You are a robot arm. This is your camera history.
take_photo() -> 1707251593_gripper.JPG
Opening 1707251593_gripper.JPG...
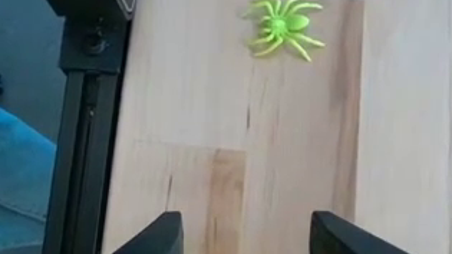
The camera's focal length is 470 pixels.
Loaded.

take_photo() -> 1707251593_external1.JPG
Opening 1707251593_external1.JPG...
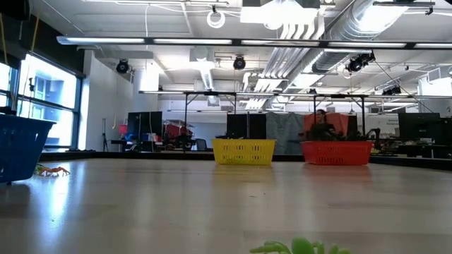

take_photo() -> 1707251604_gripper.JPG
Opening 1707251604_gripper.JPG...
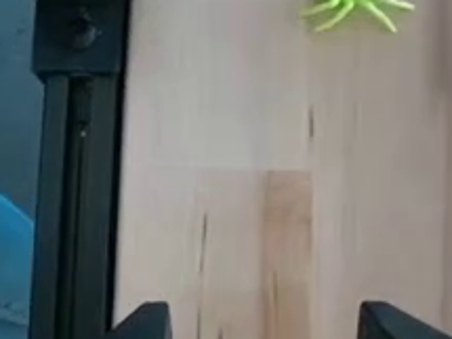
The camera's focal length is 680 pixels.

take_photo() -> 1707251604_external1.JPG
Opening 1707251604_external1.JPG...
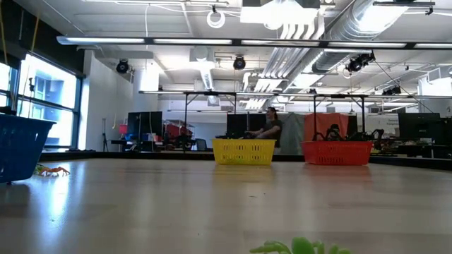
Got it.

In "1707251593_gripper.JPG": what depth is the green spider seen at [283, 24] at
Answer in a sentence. Its depth is about 7.6 inches.
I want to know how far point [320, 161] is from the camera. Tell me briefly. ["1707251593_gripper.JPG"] 7.3 inches, roughly.
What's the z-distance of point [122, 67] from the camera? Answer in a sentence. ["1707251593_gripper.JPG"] It's about 7.5 inches away.
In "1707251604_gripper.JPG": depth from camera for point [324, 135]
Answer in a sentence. Its depth is about 7.3 inches.
